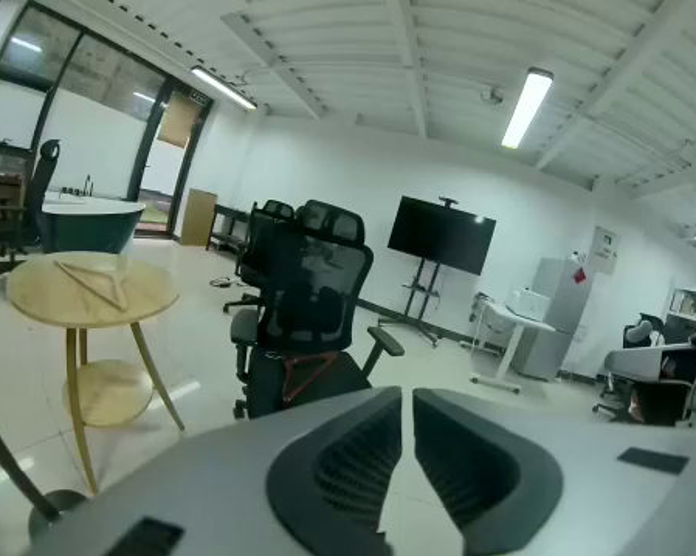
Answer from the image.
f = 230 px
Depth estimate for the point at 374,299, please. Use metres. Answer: Approx. 4.85 m
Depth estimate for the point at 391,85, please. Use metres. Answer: Approx. 3.23 m
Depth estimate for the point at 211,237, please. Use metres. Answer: Approx. 6.11 m
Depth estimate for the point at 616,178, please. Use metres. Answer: Approx. 2.57 m
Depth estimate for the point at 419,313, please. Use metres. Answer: Approx. 4.46 m
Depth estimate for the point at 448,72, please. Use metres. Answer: Approx. 2.31 m
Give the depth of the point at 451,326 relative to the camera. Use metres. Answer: Approx. 4.28 m
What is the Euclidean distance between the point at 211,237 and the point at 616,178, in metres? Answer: Approx. 9.61 m
